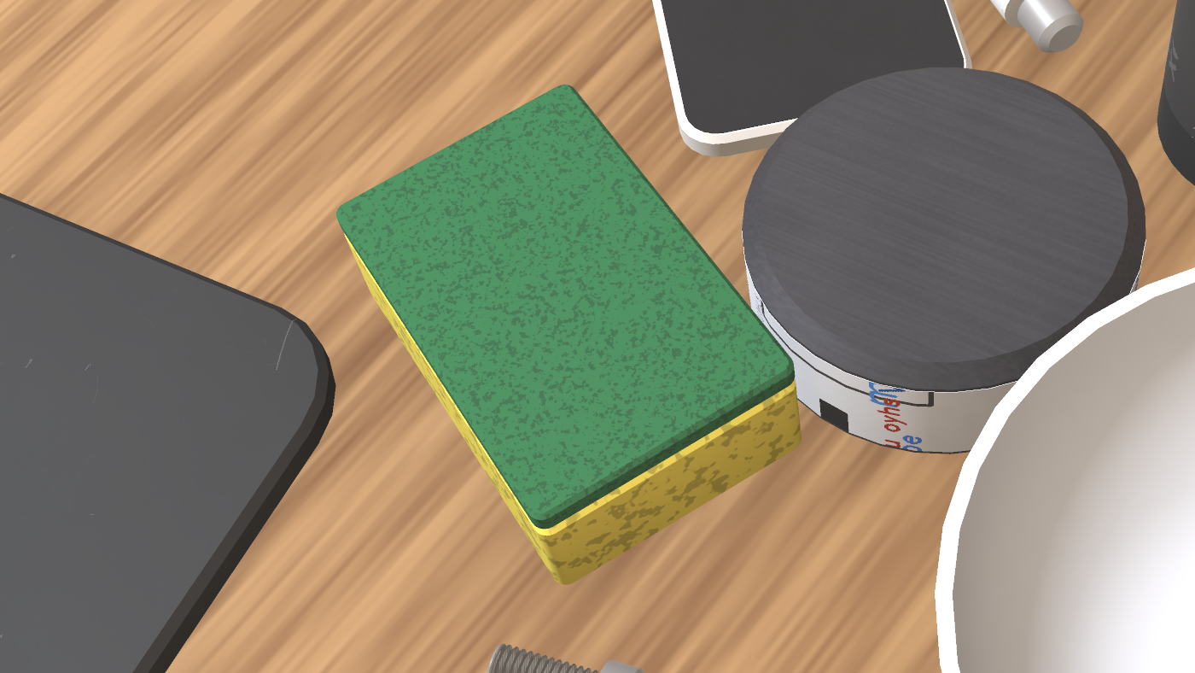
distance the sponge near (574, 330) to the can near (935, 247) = 78 mm.
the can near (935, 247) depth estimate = 376 mm.
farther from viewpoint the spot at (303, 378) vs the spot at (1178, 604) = The spot at (303, 378).
